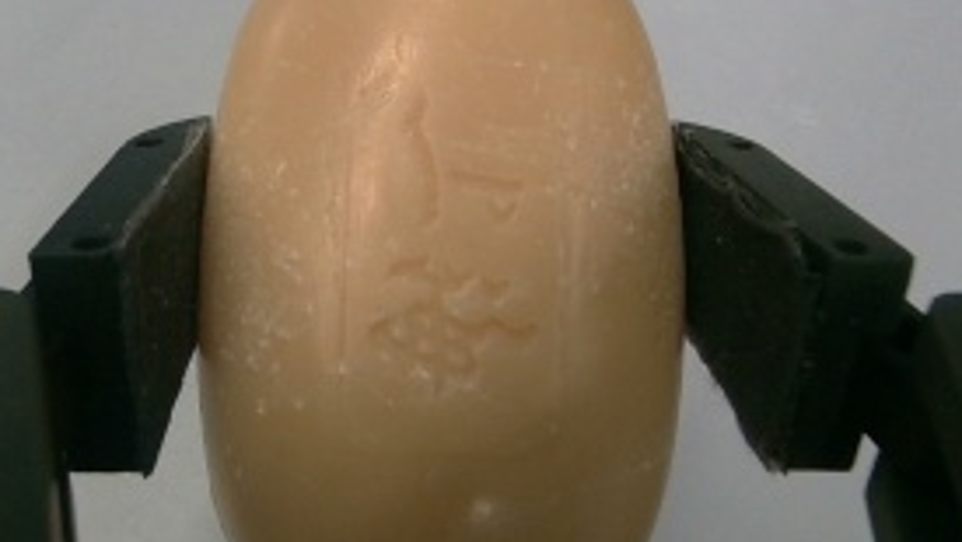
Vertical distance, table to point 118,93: 0 cm
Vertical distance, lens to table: 16 cm
